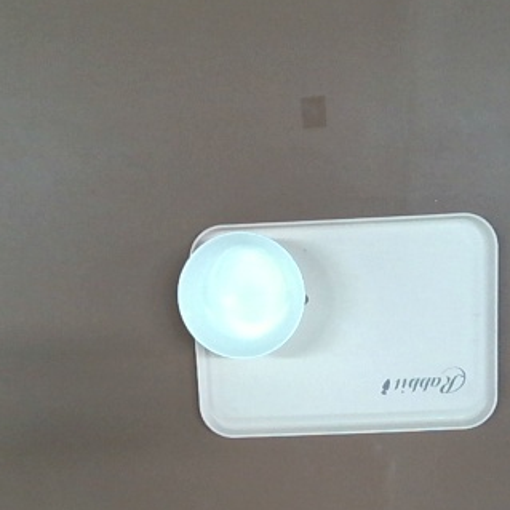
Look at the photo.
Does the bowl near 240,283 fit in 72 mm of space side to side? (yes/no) no
